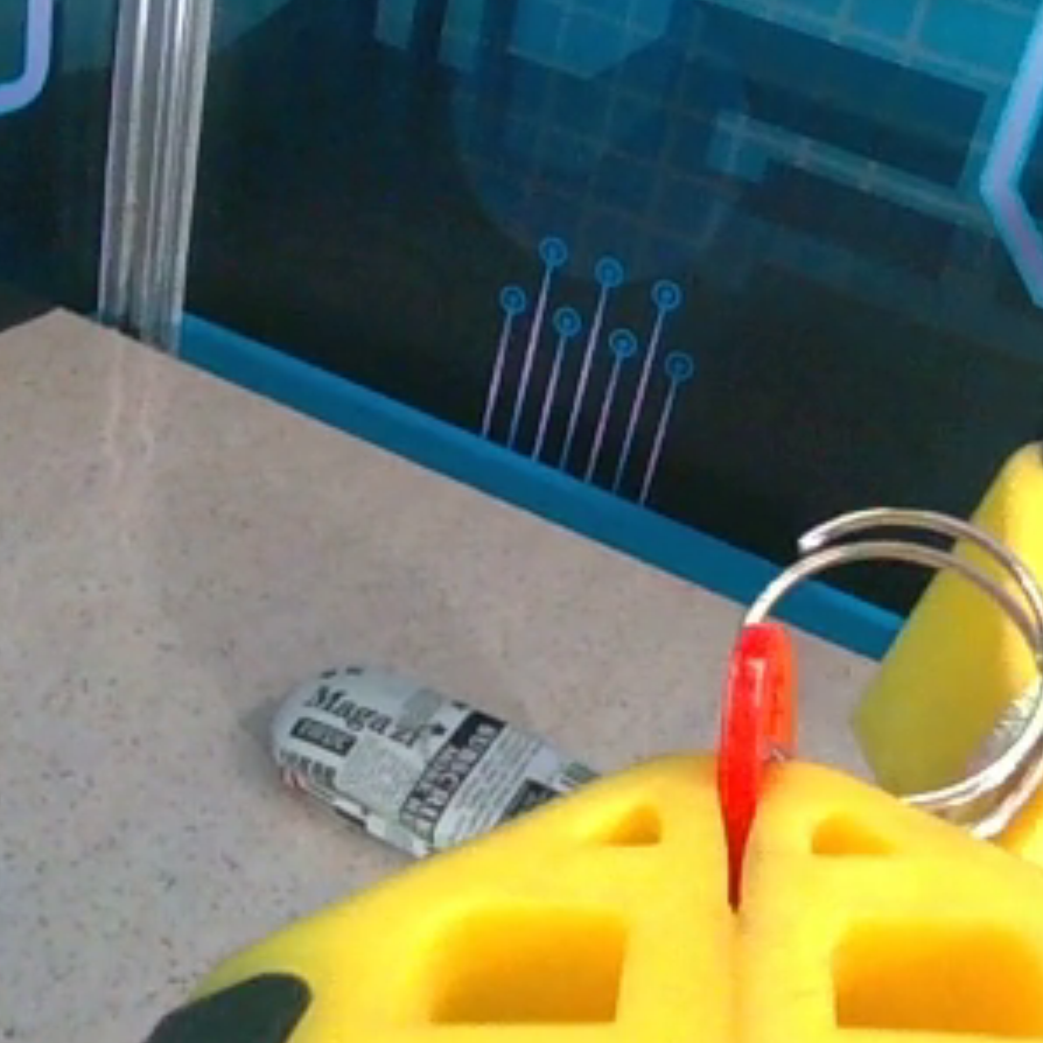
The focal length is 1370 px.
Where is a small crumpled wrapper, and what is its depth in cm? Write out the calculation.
Pixel: (428, 757)
Edge pixels: (388, 846), (454, 699)
Apparent size = sqrt((454 - 388)**2 + (846 - 699)**2) = 161 px
True size ~ 6.2 cm
Depth = focal length * true size / apparent size = 1370 * 6.2 / 161 = 52.8 cm
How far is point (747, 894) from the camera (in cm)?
7.2
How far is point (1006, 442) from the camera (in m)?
0.739
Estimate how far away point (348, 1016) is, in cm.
6.1
